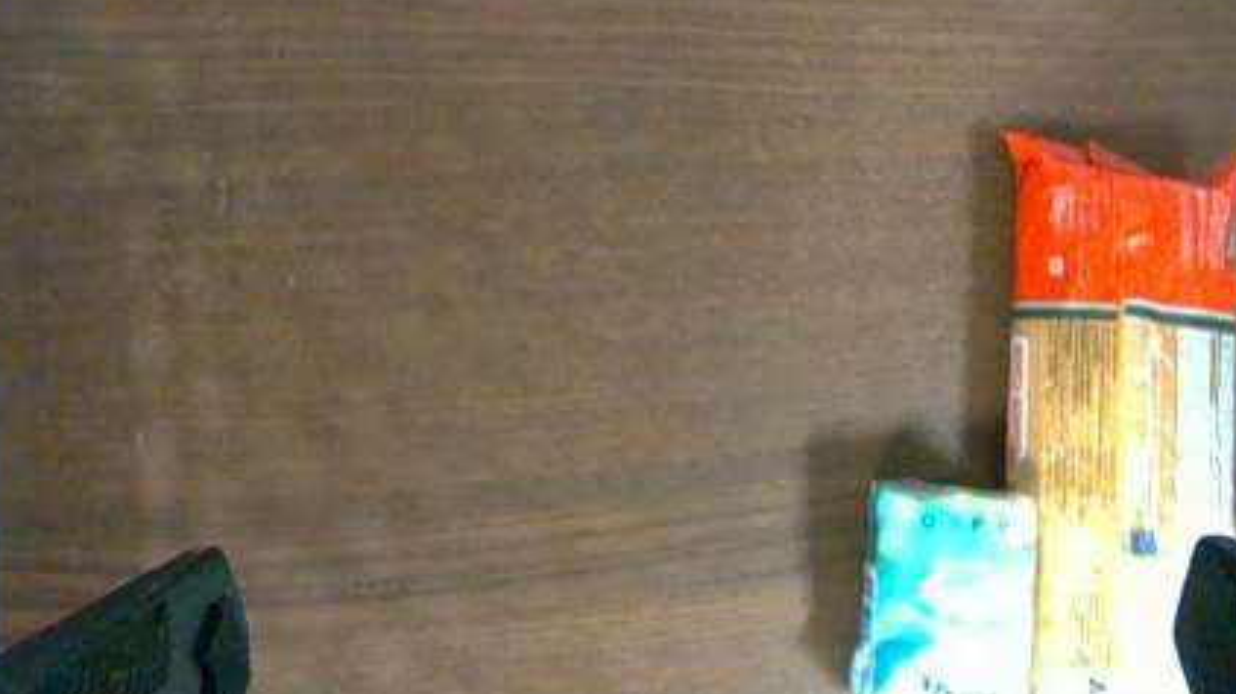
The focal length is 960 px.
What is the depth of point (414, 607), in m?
0.310
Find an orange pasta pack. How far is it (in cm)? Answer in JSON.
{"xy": [1129, 270], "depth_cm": 33.1}
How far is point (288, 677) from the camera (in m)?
0.301
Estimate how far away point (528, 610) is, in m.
0.316
